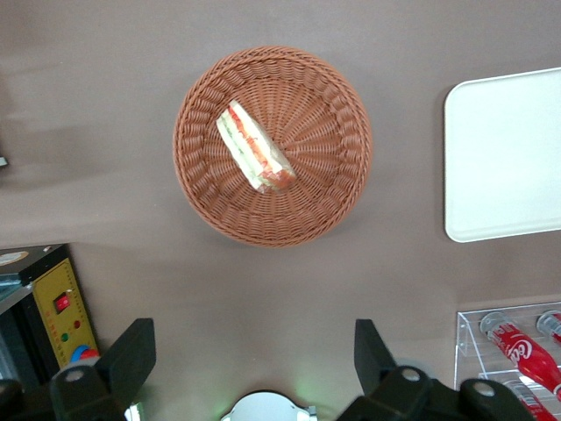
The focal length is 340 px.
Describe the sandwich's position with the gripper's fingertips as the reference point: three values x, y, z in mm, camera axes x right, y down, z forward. (-24, -139, 288)
